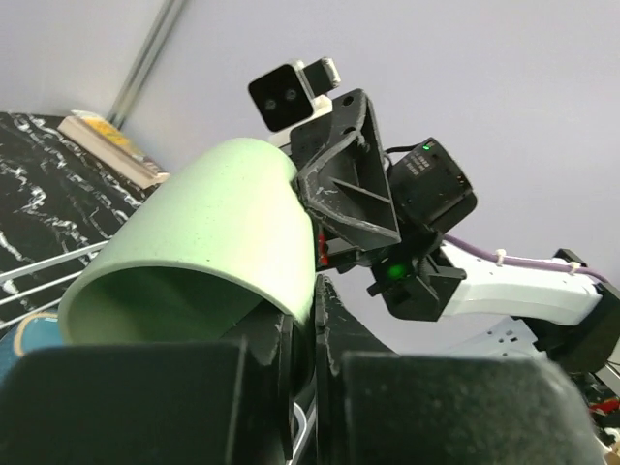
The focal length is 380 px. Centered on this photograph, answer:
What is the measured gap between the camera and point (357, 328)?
91mm

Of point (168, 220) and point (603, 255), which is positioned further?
point (603, 255)

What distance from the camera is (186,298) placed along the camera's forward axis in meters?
0.154

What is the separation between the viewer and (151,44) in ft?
2.623

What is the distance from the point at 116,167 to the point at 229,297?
70.5 cm

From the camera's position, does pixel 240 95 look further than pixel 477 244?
Yes

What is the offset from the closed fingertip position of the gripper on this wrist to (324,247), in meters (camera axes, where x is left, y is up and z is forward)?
(-0.010, 0.012, 0.084)

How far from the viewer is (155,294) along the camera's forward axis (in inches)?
5.66

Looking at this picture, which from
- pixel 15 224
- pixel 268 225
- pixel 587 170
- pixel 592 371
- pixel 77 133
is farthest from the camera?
pixel 77 133

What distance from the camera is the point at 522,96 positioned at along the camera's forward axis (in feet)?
2.131

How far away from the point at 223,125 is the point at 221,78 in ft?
0.311

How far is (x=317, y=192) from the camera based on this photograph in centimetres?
16.0

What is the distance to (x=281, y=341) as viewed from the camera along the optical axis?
8.3 centimetres

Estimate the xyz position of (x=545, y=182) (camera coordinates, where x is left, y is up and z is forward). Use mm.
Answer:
(-420, 96, 671)

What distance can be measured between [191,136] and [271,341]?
0.840 meters

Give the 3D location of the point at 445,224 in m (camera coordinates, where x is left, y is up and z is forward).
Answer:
(-0.111, 0.010, 0.314)

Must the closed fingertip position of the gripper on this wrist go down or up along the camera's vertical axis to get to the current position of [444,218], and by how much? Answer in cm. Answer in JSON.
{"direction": "up", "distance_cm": 3.4}

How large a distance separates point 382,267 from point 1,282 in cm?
43.4

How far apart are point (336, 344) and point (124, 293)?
3.41 inches

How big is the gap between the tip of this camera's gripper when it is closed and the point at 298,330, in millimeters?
47

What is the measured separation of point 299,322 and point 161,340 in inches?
2.67

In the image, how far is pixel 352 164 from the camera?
8.46 inches

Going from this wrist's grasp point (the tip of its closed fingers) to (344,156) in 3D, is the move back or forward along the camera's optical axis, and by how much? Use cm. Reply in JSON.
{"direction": "forward", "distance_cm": 5.6}

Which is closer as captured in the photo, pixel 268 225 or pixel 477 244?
pixel 268 225

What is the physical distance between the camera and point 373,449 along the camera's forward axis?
1.28 inches

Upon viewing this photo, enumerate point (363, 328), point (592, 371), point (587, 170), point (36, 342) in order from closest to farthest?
point (363, 328) → point (36, 342) → point (592, 371) → point (587, 170)

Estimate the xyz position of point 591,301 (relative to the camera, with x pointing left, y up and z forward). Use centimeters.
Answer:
(-29.6, -7.0, 39.5)
